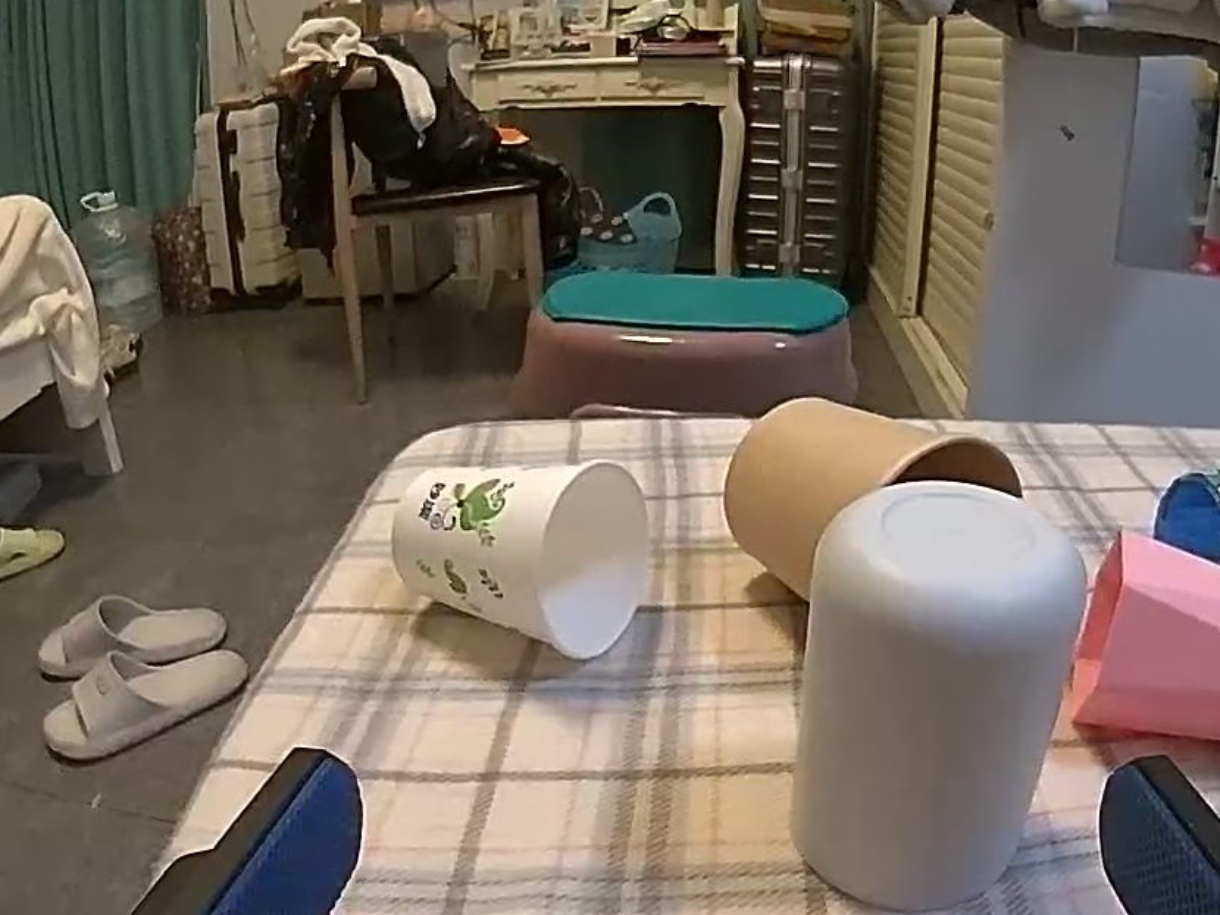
<question>To land on the teal cushion at (694, 301), should the white printed cup at (525, 550) move up or down on screen?</question>
<answer>Up.</answer>
<question>Give the horizontal direction the pink faceted cup at (1210, 645) has to move in to be centred in the image.</question>
<answer>Left.</answer>
<question>If someone dragged the white printed cup at (525, 550) to the plain white cup at (931, 696), would that drag bring the object closer to the camera or farther from it?</question>
<answer>Closer.</answer>
<question>Going by the photo, to move the pink faceted cup at (1210, 645) to where the plain white cup at (931, 696) is, would you go right or left?</question>
<answer>Left.</answer>
<question>I'm curious, is the white printed cup at (525, 550) narrower than 10 cm? Reply YES or NO.</question>
<answer>YES.</answer>
<question>In the picture, is the white printed cup at (525, 550) further left or further right than the pink faceted cup at (1210, 645)?</question>
<answer>Left.</answer>
<question>From the plain white cup at (931, 696) to the teal cushion at (694, 301): what is the 3D move in camera-relative left/right, up/down and forward/back? (in centimetres)</question>
<answer>Left by 7.9 cm / up by 24.8 cm / forward by 70.6 cm.</answer>
